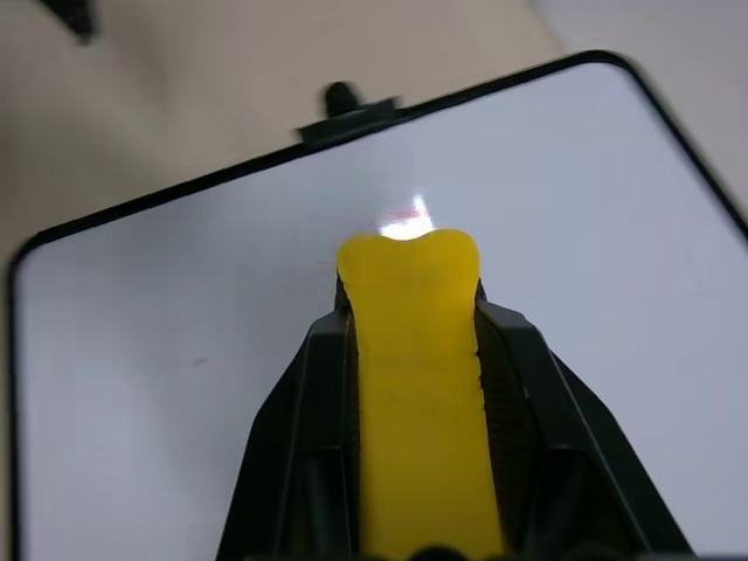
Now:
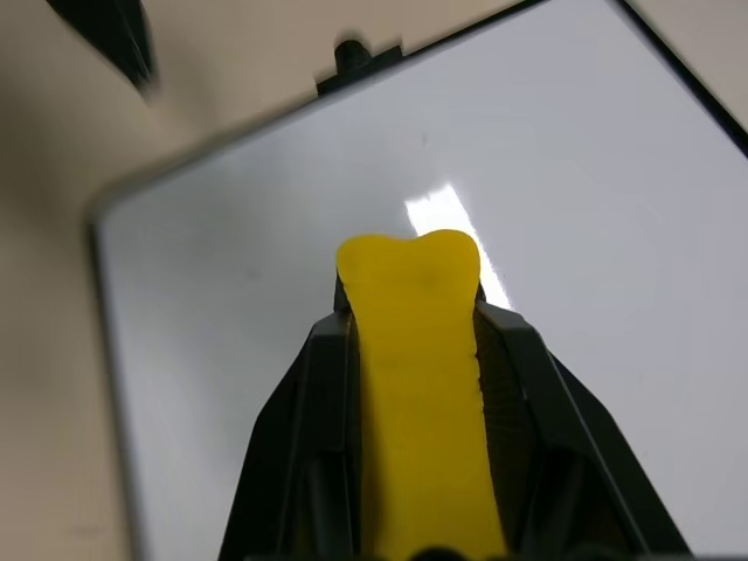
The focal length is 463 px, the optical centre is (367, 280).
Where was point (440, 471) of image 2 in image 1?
moved
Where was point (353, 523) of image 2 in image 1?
on the gripper
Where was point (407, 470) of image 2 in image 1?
moved
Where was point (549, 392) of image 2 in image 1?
on the gripper
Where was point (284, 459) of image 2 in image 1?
on the gripper
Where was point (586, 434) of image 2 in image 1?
on the gripper
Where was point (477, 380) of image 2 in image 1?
on the gripper
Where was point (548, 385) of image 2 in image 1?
on the gripper
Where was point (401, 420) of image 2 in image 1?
moved
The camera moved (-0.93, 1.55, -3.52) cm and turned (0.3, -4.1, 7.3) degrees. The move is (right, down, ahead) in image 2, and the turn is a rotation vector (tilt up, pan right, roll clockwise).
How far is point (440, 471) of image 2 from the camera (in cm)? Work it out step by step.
In image 1: it moved, so can't triangulate
Depth ≈ 8.1 cm
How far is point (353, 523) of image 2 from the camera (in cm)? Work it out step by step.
In image 1: it moves with the camera, so can't triangulate
Depth ≈ 6.7 cm
